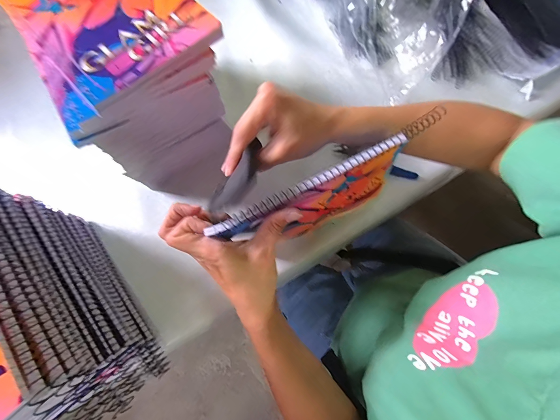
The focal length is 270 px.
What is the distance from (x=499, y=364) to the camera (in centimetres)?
19.7

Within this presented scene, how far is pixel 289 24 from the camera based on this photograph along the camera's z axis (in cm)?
48.7

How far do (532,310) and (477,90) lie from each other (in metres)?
0.382

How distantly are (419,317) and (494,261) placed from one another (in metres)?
0.094

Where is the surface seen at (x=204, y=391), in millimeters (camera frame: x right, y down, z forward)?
(-271, 650, 980)

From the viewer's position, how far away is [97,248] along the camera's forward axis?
1.145 ft

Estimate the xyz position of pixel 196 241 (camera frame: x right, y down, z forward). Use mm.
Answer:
(-70, 26, 229)

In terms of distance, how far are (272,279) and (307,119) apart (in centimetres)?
15.1

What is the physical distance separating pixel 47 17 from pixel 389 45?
0.466m

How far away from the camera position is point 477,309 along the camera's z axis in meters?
0.246

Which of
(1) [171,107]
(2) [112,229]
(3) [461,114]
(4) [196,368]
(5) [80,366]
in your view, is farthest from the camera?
(4) [196,368]

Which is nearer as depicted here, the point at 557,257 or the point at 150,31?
the point at 557,257

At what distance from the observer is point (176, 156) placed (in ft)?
1.328

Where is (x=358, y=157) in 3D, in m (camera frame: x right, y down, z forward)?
(0.070, -0.047, 0.244)

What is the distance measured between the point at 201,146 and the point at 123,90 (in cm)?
17.0

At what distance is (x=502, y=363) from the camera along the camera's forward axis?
196mm

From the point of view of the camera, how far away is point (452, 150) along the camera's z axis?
0.935ft

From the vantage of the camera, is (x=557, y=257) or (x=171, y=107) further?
(x=171, y=107)

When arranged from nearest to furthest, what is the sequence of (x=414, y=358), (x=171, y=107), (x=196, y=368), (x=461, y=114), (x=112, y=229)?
1. (x=414, y=358)
2. (x=461, y=114)
3. (x=171, y=107)
4. (x=112, y=229)
5. (x=196, y=368)

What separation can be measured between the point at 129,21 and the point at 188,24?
5.9cm

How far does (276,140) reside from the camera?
250mm

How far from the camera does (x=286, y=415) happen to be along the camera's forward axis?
276mm

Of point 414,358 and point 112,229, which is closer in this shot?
point 414,358
